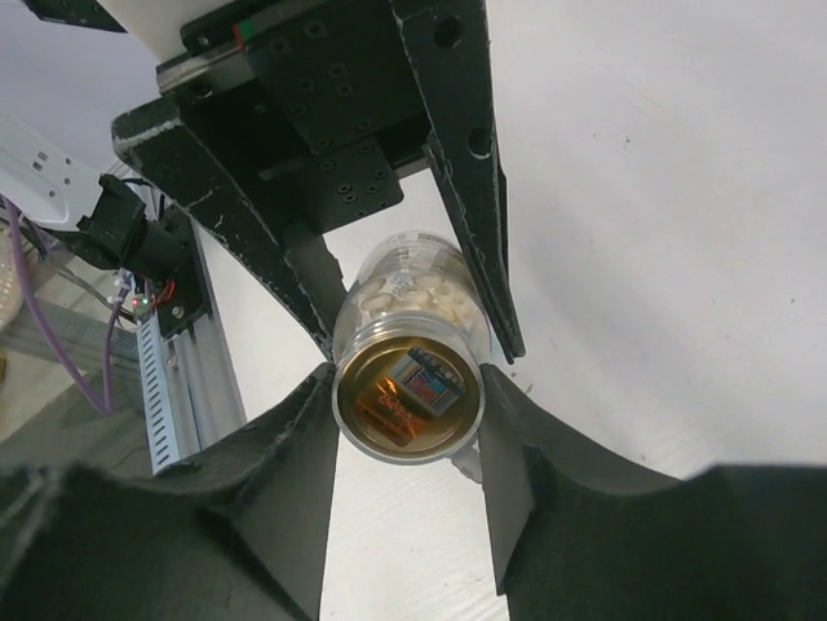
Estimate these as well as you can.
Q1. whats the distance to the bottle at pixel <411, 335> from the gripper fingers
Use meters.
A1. Estimated at 0.028 meters.

